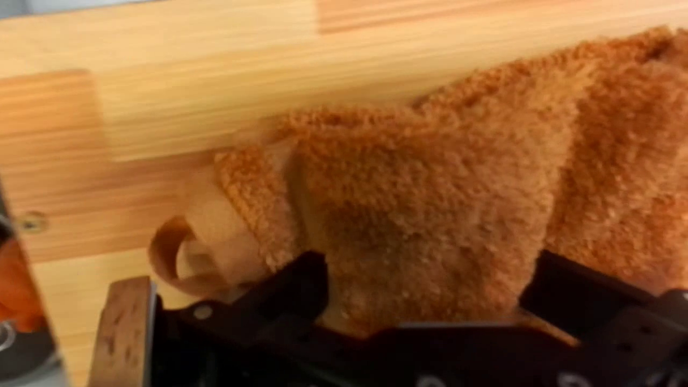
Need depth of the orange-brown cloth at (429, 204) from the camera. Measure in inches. 4.7 inches
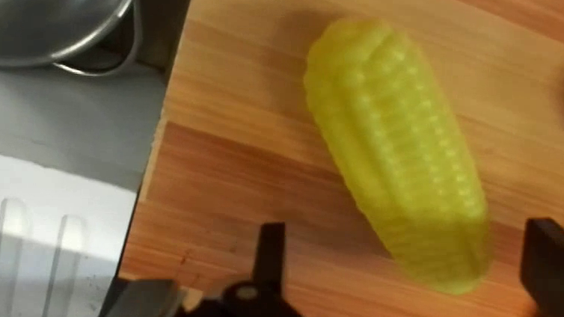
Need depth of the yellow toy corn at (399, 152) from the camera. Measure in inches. 5.2 inches
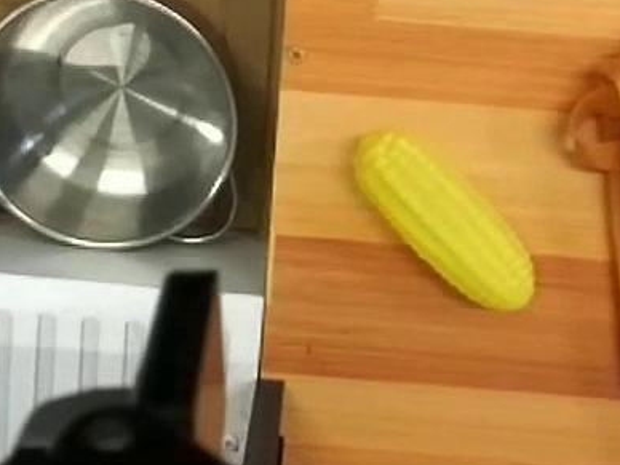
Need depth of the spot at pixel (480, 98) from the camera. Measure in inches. 18.3 inches
